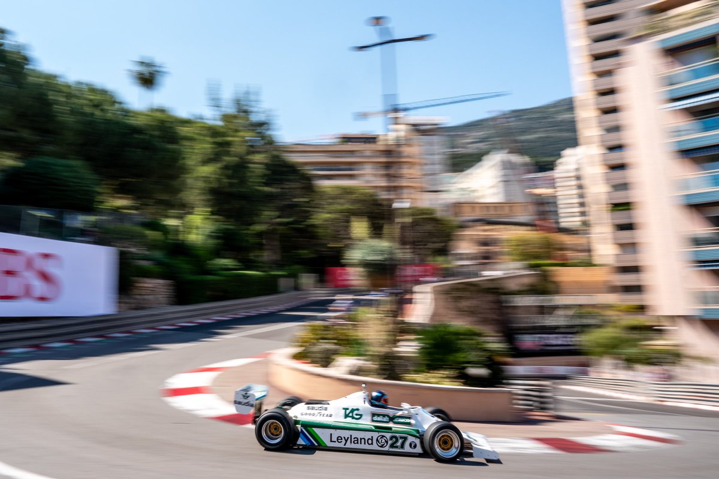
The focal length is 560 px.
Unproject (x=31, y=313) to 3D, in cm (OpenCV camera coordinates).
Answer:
(-944, 213, 1606)

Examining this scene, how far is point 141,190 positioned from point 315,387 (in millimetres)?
24594

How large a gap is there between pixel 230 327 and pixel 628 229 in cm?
4098

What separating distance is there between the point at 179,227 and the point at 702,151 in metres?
32.1

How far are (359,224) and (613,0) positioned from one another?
1389 inches

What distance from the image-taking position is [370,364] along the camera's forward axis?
1011cm

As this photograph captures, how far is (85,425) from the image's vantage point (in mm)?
7641

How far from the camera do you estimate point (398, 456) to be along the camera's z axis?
705 cm

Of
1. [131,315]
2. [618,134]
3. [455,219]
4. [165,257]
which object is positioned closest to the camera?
[131,315]

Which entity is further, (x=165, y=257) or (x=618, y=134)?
(x=618, y=134)

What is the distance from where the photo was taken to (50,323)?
1558cm

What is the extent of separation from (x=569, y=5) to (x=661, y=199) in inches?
1560

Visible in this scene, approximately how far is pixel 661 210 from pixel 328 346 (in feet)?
81.5

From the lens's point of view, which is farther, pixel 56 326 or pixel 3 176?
pixel 3 176

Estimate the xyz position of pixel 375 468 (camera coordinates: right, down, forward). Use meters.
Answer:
(0.19, 2.66, 6.48)

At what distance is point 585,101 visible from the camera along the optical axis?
192 ft

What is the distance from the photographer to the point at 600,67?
5647 cm

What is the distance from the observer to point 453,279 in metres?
32.7

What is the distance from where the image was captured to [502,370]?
36.6ft

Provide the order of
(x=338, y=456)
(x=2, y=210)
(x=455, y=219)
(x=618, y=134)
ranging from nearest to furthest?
(x=338, y=456) → (x=2, y=210) → (x=618, y=134) → (x=455, y=219)

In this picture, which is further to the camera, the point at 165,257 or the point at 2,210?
the point at 165,257

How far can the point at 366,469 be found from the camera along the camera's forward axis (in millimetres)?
6410

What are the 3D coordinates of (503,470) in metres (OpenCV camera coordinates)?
(1.69, 2.73, 6.59)
